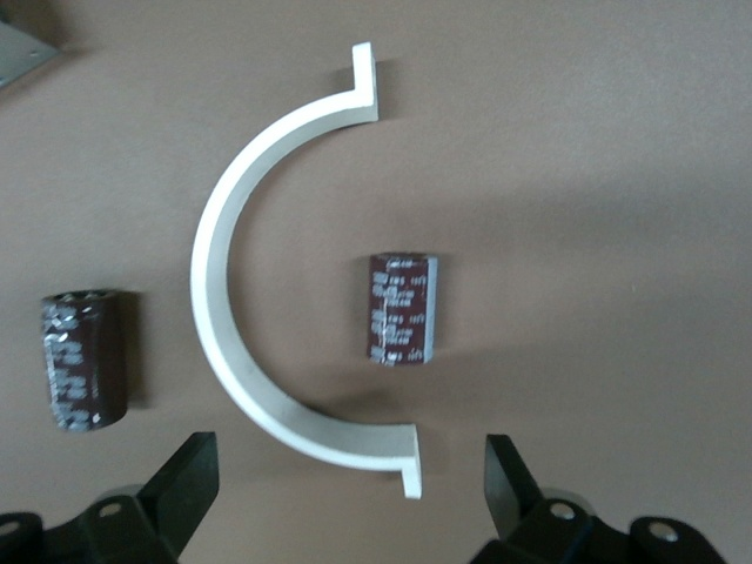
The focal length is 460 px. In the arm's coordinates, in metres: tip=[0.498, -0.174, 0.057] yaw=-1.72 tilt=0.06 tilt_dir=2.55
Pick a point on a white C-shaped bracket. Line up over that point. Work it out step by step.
White C-shaped bracket: pixel (367, 447)
Where the gripper would land: (362, 392)
Offset right in the picture ≈ 0.003 m
Offset up in the picture ≈ -0.021 m
Picture right, in the arm's axes = (cos(yaw), sin(yaw)) = (cos(-1.72), sin(-1.72)) = (-0.149, -0.989)
Picture up, in the arm's axes = (-sin(yaw), cos(yaw)) = (0.989, -0.149)
Move = offset right × picture right + offset up × picture up = 0.003 × (-0.149, -0.989) + (-0.021) × (0.989, -0.149) = (-0.021, 0.000) m
Target = tip + move = (0.498, -0.174) + (-0.021, 0.000) = (0.477, -0.174) m
Distance to move = √((-0.021)² + 0.000²) = 0.021 m
Lined up before the move (within 0.02 m)? 0.021 ≥ 0.02, so no
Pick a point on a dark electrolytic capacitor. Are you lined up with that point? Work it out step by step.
Dark electrolytic capacitor: pixel (403, 276)
Where the gripper would land: (362, 392)
Offset right in the picture ≈ 0.020 m
Offset up in the picture ≈ 0.062 m
Picture right, in the arm's axes = (cos(yaw), sin(yaw)) = (cos(-1.72), sin(-1.72)) = (-0.149, -0.989)
Picture up, in the arm's axes = (-sin(yaw), cos(yaw)) = (0.989, -0.149)
Move = offset right × picture right + offset up × picture up = 0.020 × (-0.149, -0.989) + 0.062 × (0.989, -0.149) = (0.058, -0.029) m
Target = tip + move = (0.498, -0.174) + (0.058, -0.029) = (0.556, -0.203) m
Distance to move = √(0.058² + (-0.029)²) = 0.065 m
Lined up (within 0.02 m)? 0.065 ≥ 0.02, so no
